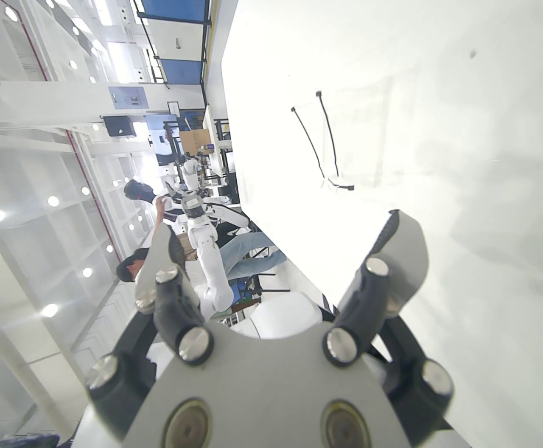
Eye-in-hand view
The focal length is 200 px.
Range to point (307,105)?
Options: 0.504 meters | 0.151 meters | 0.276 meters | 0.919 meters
0.276 meters
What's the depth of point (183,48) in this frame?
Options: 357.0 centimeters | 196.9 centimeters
357.0 centimeters
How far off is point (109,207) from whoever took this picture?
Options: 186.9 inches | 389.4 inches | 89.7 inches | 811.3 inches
186.9 inches
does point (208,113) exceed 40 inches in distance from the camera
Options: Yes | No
Yes
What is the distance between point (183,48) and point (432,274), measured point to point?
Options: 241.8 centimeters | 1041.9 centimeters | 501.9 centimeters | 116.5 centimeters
501.9 centimeters
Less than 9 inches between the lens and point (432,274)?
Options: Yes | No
Yes
